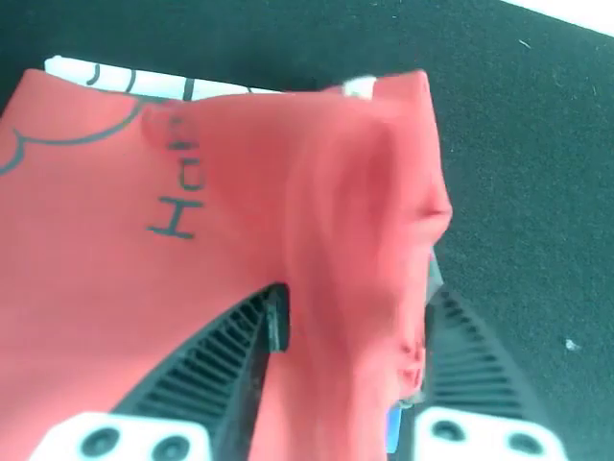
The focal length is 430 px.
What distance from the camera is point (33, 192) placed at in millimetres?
178

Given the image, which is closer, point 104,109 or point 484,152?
point 104,109

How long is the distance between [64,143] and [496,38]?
26.6cm

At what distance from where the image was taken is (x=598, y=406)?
0.27 m

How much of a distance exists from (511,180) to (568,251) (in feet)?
0.20

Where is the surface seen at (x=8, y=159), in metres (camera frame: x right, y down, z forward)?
(-0.129, -0.029, 0.179)

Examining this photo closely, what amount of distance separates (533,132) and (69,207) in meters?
0.27

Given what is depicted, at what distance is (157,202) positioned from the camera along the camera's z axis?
18.5 cm

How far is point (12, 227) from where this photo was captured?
17.4 centimetres

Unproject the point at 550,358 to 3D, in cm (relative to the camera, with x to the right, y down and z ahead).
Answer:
(14.0, 7.8, 26.5)

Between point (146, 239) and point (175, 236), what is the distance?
0.038 ft

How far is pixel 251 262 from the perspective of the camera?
0.588ft

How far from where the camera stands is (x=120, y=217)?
181 mm

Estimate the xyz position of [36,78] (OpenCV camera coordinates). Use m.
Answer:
(-0.126, -0.068, 0.192)

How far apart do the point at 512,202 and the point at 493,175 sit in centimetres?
2.1

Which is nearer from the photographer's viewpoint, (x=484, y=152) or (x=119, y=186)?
(x=119, y=186)

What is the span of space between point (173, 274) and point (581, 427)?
0.26 metres

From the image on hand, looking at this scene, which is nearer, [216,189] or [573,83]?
[216,189]

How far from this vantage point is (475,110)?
27.7 centimetres

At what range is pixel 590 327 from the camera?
277mm

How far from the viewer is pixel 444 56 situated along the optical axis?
277mm
